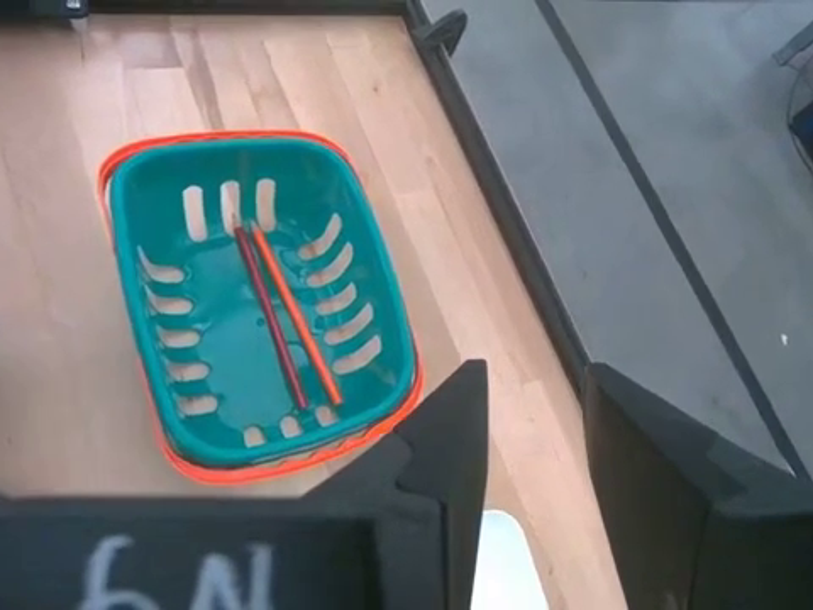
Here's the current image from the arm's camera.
Question: Side offset from my fingertips to the basket at x=134, y=278, in inches?
Answer: 8.5 left

Question: Tell me the along-axis distance from the gripper's tips to the basket at x=134, y=278. Use inches. Number only.
Answer: 8.2

